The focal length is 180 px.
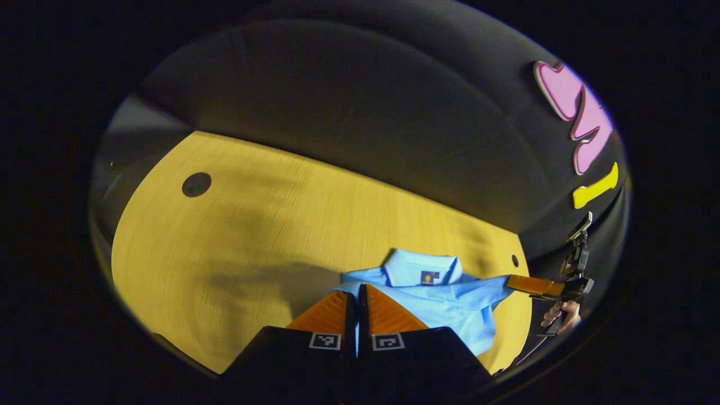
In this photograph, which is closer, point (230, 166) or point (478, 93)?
point (478, 93)

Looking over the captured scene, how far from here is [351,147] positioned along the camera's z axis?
0.768 feet

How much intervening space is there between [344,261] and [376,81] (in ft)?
0.79

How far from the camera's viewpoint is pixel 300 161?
0.29m

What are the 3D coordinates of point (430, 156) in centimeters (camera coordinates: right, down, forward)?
(9.7, -7.6, 22.1)

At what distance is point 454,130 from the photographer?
0.17 meters

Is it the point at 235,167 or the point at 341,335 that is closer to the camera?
the point at 341,335

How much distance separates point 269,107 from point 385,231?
0.27m

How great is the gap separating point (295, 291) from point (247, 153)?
0.846ft

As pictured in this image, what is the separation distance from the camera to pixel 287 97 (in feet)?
0.52

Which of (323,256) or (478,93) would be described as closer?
(478,93)

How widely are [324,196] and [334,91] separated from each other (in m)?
0.17

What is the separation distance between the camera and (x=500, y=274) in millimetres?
341

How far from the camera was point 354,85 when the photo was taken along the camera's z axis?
13.7 centimetres

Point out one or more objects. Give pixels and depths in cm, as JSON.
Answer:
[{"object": "light-blue short-sleeved polo shirt", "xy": [444, 298], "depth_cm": 21.7}, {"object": "collar", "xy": [421, 264], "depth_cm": 26.8}, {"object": "pale yellow wood-grain table", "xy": [253, 225], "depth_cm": 20.8}]

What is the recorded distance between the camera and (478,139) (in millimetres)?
168

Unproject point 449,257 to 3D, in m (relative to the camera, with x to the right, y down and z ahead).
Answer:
(0.166, 0.108, 0.288)

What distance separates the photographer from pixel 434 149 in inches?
8.05
